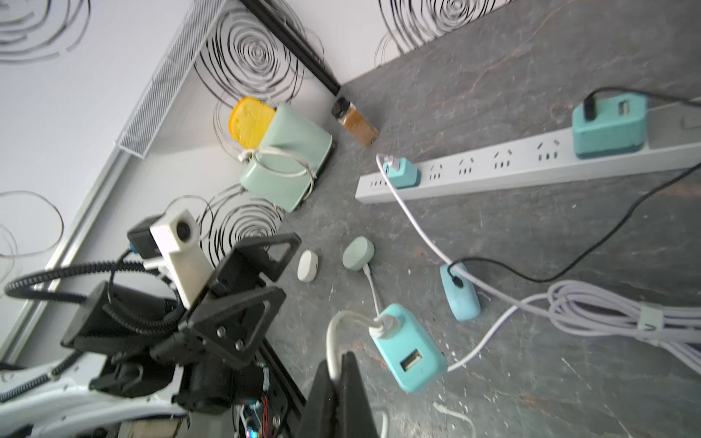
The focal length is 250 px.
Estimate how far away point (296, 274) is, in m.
0.558
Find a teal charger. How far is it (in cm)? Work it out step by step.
Location: (402, 174)
Edges: (389, 180), (414, 166)
Apparent size = sqrt((414 - 389)^2 + (180 - 166)^2) = 29 px
Physical size: about 4.3 cm
Distance = focal length * physical size / apparent size = 250 * 4.3 / 29 = 37.1 cm
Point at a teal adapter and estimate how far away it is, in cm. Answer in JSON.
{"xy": [607, 133], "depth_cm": 21.6}
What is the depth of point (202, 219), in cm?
68.0
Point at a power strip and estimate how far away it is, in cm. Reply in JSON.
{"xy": [536, 160], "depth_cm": 29.0}
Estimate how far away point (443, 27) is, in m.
0.569
